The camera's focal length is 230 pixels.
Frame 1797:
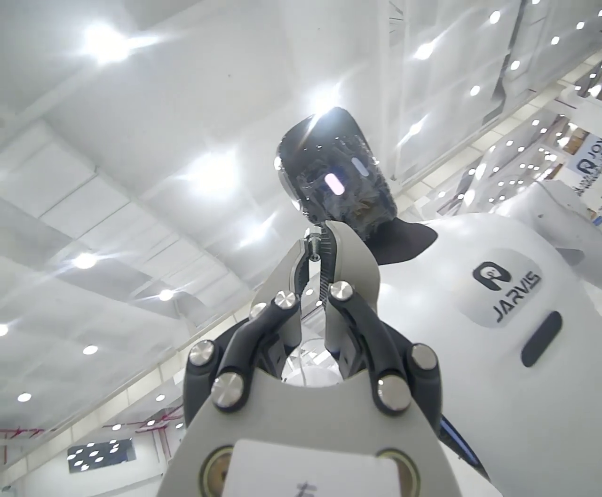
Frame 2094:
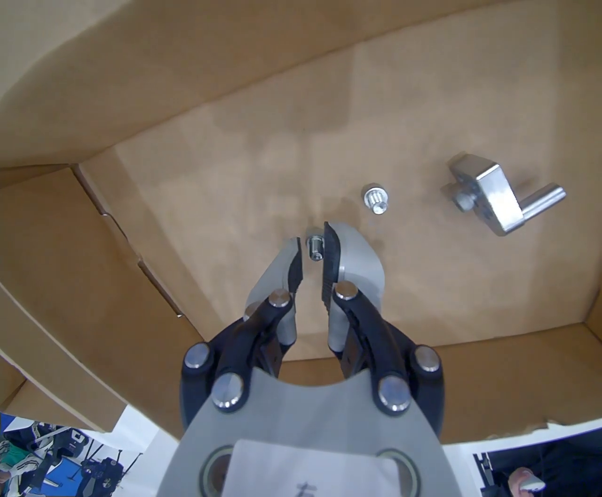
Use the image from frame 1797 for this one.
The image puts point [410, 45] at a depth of 3.25 metres.
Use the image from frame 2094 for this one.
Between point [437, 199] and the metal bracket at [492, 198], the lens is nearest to the metal bracket at [492, 198].
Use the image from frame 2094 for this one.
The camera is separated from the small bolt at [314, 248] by 0.13 metres.
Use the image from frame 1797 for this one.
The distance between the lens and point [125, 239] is 3.54 metres.
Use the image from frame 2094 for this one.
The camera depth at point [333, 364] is 0.18 metres.
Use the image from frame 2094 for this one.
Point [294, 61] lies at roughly 0.09 metres from the camera.
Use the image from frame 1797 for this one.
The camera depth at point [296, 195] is 0.37 metres.
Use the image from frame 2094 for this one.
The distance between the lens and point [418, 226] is 0.13 metres.
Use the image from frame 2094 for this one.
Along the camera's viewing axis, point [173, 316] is 0.17 metres out.
